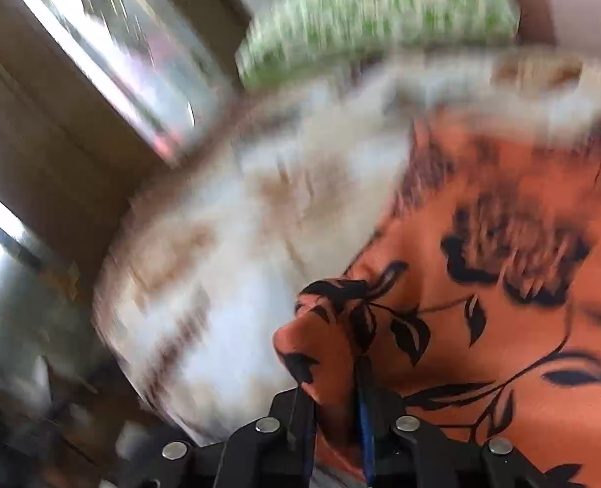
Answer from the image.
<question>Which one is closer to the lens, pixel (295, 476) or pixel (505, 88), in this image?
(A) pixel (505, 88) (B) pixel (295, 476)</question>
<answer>B</answer>
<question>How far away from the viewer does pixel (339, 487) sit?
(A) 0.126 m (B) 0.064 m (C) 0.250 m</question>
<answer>A</answer>
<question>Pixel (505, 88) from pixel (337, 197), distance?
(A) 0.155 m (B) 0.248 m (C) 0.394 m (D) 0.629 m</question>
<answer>B</answer>
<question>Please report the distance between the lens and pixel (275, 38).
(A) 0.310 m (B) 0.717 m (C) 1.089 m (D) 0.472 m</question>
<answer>D</answer>
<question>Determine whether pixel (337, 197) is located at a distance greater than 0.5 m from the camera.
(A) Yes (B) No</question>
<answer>B</answer>
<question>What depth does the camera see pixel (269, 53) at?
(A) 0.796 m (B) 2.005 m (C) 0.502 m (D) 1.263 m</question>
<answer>C</answer>
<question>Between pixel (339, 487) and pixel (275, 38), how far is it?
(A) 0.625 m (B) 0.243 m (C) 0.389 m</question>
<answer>A</answer>
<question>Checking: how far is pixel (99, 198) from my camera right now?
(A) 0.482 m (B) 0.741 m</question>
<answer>B</answer>
